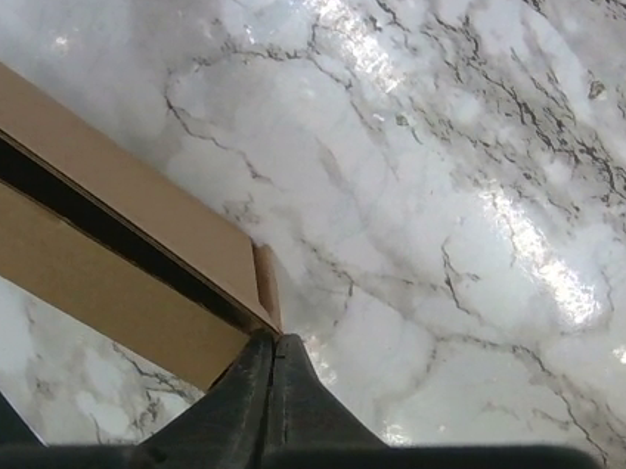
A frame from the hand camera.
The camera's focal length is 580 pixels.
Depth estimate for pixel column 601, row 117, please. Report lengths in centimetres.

21.5 cm.

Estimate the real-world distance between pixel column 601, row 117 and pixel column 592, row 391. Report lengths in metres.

0.105 m.

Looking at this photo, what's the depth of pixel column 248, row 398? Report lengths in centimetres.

9.8 cm.

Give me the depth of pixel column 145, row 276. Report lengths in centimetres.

14.3 cm.

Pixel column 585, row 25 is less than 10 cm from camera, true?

No.

